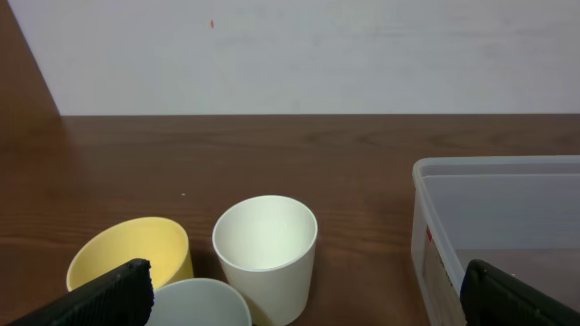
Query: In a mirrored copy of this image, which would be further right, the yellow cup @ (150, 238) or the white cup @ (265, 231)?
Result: the yellow cup
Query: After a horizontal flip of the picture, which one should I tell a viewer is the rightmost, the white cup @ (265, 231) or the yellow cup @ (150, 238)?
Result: the yellow cup
